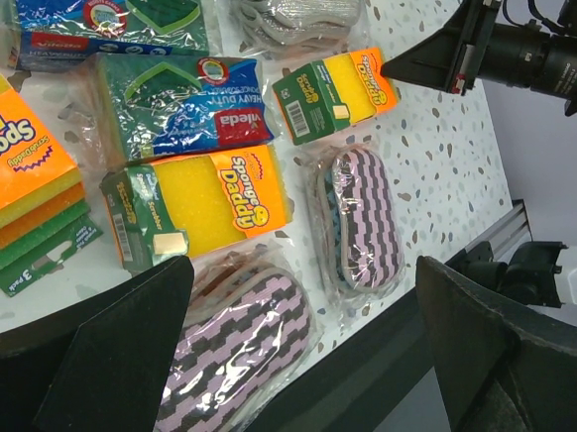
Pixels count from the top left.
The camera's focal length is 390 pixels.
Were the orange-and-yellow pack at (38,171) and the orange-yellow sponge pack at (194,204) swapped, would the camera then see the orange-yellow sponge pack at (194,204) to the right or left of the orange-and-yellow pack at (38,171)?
Left
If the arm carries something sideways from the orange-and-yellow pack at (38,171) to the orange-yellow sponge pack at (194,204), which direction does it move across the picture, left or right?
Right
